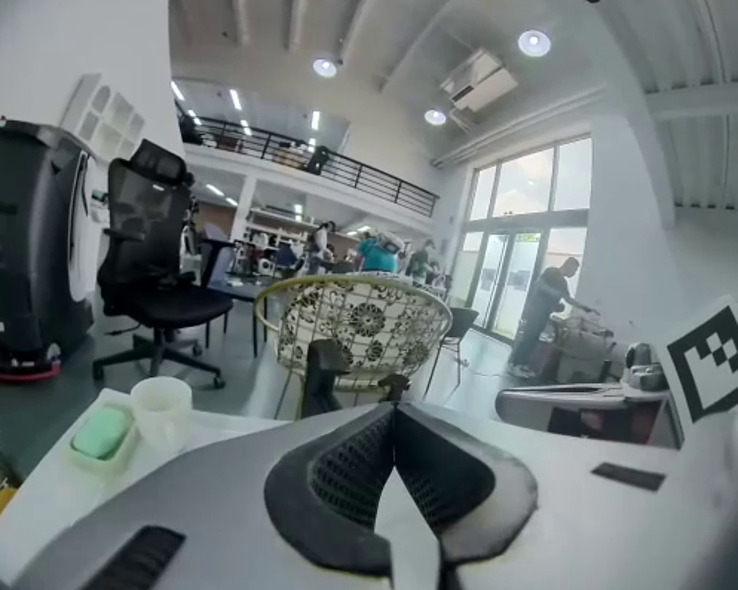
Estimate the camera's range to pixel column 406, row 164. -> Roughly 5421 mm from the viewpoint.
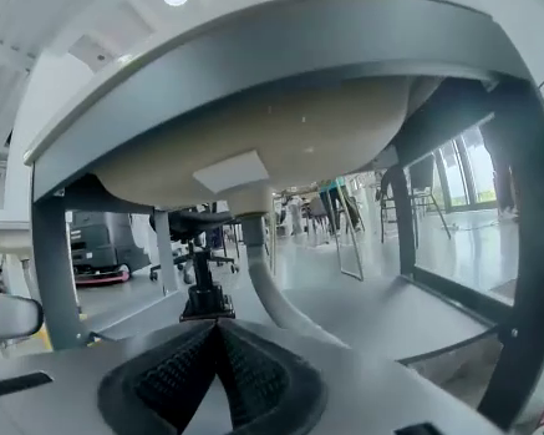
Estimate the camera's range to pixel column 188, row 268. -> Roughly 1095 mm from the viewpoint.
